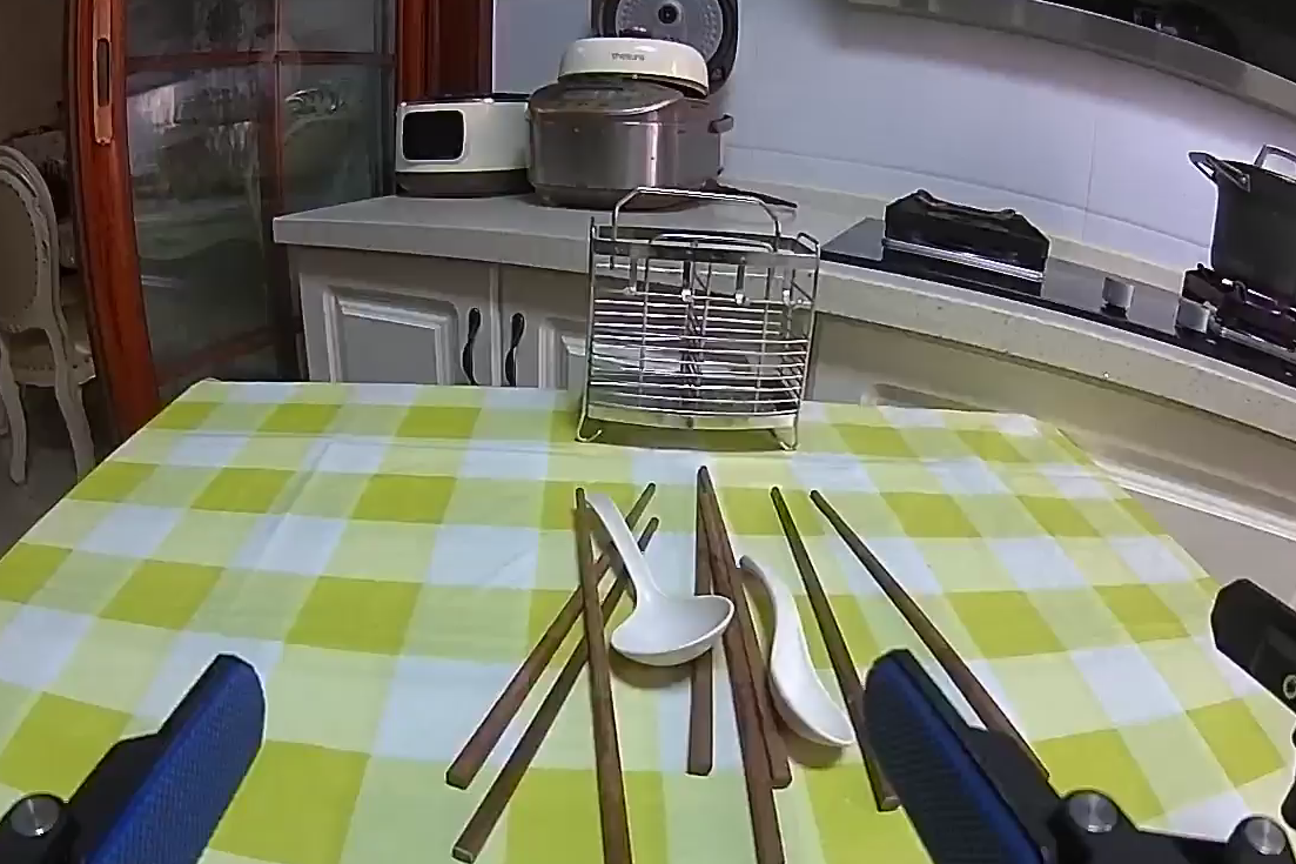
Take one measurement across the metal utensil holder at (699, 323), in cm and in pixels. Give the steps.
Physical span ≈ 15.5 cm
Edges: (588, 312), (812, 324)
Span in the image = √((812 - 588)² + (324 - 312)²) = 224 px
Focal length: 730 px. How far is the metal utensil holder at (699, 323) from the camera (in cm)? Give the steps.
Distance = focal length × physical span / span in the image = 730 × 15.5 / 224 = 50.5 cm
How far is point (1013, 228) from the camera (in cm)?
73.5
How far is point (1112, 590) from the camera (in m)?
0.353
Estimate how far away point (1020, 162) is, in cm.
94.5
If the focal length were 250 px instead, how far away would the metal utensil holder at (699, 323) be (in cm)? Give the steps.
Distance = focal length × physical span / span in the image = 250 × 15.5 / 224 = 17.3 cm
